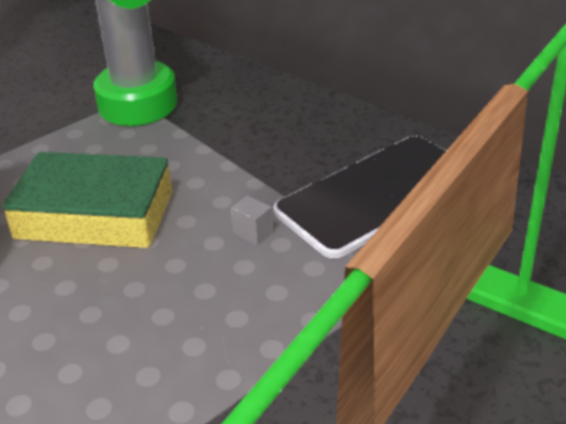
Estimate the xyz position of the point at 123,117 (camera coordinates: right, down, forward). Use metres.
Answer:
(-0.149, -0.088, 0.723)

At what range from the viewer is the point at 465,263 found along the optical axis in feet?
1.168

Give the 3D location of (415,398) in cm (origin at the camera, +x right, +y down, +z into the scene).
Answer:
(7.8, 11.1, 48.5)

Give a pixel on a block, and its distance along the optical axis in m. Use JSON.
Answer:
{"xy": [251, 219], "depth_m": 0.581}

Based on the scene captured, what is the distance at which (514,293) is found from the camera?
53.4 cm

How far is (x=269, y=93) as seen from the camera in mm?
776

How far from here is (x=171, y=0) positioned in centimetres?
116.1

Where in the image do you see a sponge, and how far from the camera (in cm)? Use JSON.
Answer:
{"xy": [90, 199], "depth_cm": 58.8}

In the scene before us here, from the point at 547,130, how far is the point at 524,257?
0.096 m

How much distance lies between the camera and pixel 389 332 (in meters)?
0.297

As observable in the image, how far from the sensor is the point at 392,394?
12.60 inches

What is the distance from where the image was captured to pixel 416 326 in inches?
12.65

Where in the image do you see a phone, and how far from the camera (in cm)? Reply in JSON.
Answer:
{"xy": [357, 196], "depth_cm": 62.3}

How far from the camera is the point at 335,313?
0.848 ft
